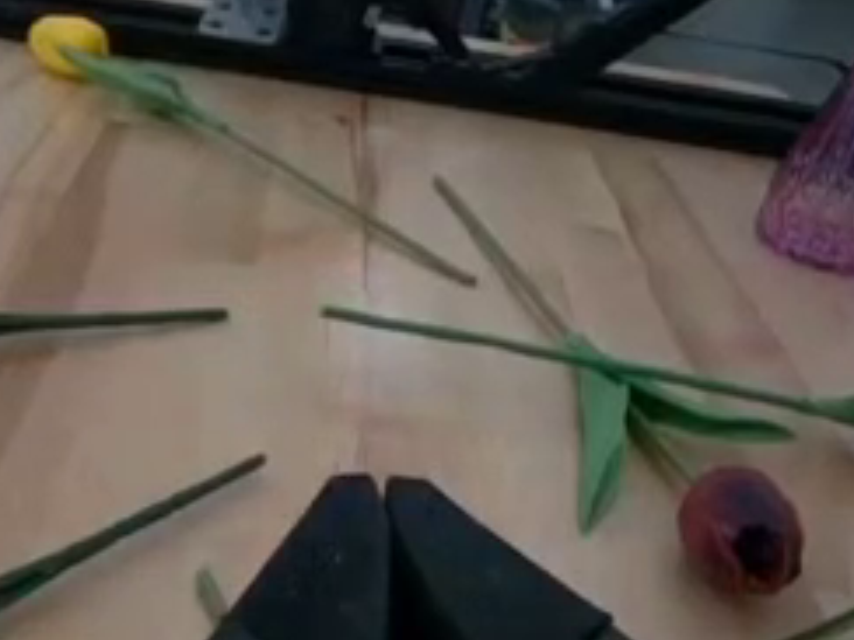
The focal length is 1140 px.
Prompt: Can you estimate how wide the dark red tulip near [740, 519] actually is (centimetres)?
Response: approx. 3.3 centimetres

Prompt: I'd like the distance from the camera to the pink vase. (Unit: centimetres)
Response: approx. 58.9 centimetres

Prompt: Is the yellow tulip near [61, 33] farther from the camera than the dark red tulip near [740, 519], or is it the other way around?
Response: the yellow tulip

